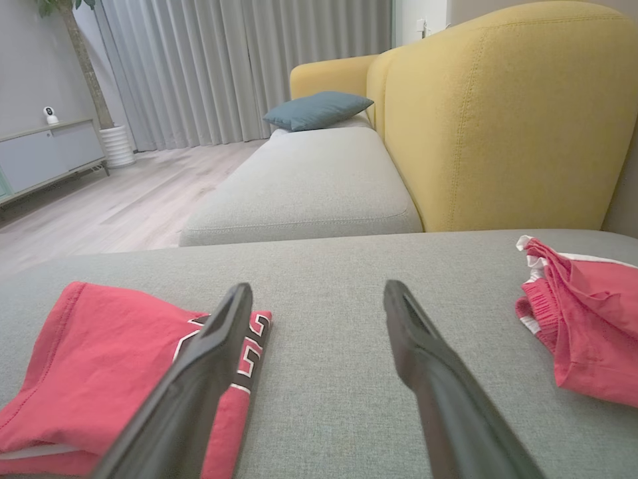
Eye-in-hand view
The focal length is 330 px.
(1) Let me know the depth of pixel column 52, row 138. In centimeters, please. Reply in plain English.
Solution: Pixel column 52, row 138 lies at roughly 241.1 centimeters from the camera.
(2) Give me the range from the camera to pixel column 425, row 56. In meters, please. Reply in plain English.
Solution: From the lens, pixel column 425, row 56 is about 0.817 meters away.
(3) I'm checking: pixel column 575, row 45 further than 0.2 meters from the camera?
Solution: Yep
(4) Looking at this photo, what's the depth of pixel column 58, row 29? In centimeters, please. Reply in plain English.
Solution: Pixel column 58, row 29 lies at roughly 289.6 centimeters from the camera.
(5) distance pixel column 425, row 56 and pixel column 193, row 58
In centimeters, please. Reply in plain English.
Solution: The 3D distance between pixel column 425, row 56 and pixel column 193, row 58 comes to 346.8 centimeters.
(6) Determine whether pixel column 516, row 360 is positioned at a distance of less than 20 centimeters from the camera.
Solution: Nope
